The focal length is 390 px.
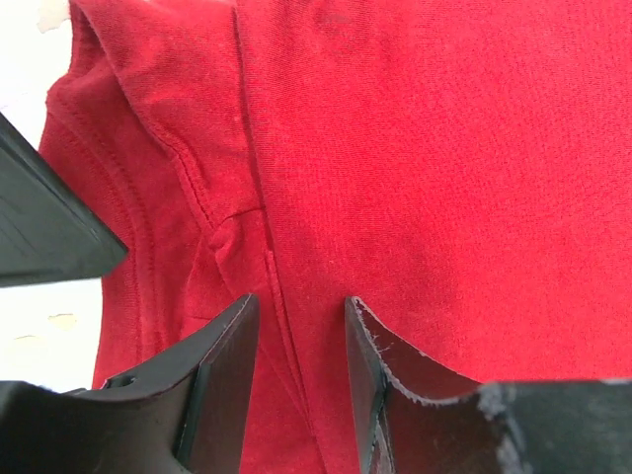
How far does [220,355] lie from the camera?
0.290 feet

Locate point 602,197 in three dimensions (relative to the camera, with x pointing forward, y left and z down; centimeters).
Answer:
(15.1, -11.1, -1.7)

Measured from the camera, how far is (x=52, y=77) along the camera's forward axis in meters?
0.165

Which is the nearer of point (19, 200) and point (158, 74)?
point (19, 200)

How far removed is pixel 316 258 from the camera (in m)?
0.151

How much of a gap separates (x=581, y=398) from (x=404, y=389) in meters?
0.035

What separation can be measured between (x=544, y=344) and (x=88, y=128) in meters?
0.205

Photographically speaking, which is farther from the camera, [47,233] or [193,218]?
[193,218]

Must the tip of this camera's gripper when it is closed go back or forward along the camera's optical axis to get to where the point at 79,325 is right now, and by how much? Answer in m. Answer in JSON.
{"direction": "forward", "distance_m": 0.019}

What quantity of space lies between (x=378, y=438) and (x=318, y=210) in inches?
3.75

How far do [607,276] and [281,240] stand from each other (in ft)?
0.429

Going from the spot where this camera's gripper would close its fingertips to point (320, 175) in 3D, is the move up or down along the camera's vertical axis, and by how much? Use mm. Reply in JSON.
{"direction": "up", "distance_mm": 49}

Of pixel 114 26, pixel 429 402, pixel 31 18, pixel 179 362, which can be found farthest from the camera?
pixel 31 18

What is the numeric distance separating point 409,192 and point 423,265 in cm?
2.9

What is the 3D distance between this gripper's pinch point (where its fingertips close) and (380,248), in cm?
3.8

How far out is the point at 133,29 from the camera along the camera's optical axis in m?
0.143

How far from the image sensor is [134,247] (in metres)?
0.160

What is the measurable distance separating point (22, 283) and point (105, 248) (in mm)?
21

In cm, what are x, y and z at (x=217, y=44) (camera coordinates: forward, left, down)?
(14.7, 4.0, -7.5)

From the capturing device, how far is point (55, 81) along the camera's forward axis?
15.8cm

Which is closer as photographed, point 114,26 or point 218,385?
point 218,385

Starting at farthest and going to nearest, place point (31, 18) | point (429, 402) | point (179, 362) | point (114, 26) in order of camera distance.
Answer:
1. point (31, 18)
2. point (114, 26)
3. point (179, 362)
4. point (429, 402)

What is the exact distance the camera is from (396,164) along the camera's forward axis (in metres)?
0.153

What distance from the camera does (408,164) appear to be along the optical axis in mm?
152

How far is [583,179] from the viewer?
5.93 inches

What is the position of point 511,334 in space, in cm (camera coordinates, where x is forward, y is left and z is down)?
(15.5, -7.6, 3.8)

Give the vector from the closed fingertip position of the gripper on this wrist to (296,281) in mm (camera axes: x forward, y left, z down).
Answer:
(5, 2, -8)
